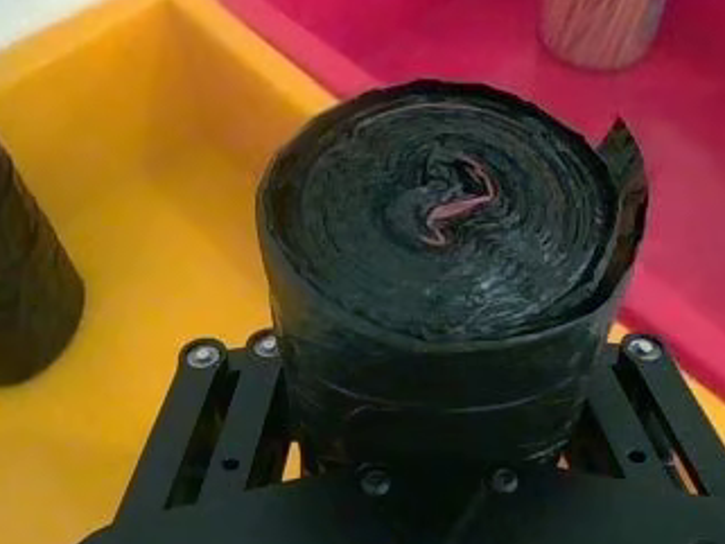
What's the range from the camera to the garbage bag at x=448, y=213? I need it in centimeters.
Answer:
10.9 centimeters
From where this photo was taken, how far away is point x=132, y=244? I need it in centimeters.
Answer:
31.1 centimeters
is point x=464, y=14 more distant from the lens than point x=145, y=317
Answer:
yep
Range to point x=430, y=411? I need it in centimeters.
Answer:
10.8 centimeters
